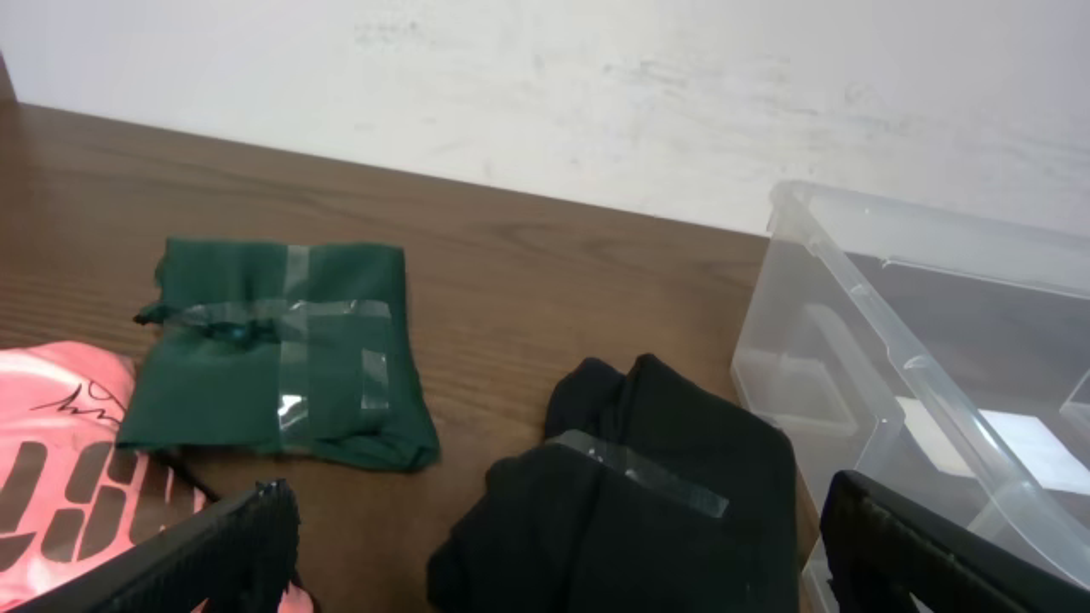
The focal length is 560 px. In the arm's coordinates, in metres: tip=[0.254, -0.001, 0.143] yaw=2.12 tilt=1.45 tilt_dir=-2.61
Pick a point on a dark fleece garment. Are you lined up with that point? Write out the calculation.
Dark fleece garment: pixel (573, 542)
Going straight down, the gripper lands: below the picture
Gap right in the picture ~ 0.032 m
Gap up in the picture ~ 0.065 m
Picture right, in the arm's axes = (cos(yaw), sin(yaw)) = (cos(2.12), sin(2.12)) = (-0.522, 0.853)
Picture up, in the arm's axes = (-sin(yaw), cos(yaw)) = (-0.853, -0.522)
Move = gap right * picture right + gap up * picture up = 0.032 * (-0.522, 0.853) + 0.065 * (-0.853, -0.522) = (-0.072, -0.007) m
Goal = tip + move = (0.254, -0.001) + (-0.072, -0.007) = (0.182, -0.008) m
Distance to move = sqrt((-0.072)**2 + (-0.007)**2) = 0.072 m
Lined up (within 0.02 m)? 0.072 >= 0.02, so no
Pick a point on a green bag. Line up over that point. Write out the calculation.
Green bag: pixel (278, 373)
Going straight down, the gripper lands: below the picture
Gap right in the picture ~ -0.108 m
Gap up in the picture ~ 0.139 m
Picture right, in the arm's axes = (cos(yaw), sin(yaw)) = (cos(2.12), sin(2.12)) = (-0.522, 0.853)
Picture up, in the arm's axes = (-sin(yaw), cos(yaw)) = (-0.853, -0.522)
Move = gap right * picture right + gap up * picture up = -0.108 * (-0.522, 0.853) + 0.139 * (-0.853, -0.522) = (-0.062, -0.165) m
Goal = tip + move = (0.254, -0.001) + (-0.062, -0.165) = (0.192, -0.166) m
Distance to move = sqrt((-0.062)**2 + (-0.165)**2) = 0.176 m
Lined up before the move (within 0.02 m)? 0.176 >= 0.02, so no
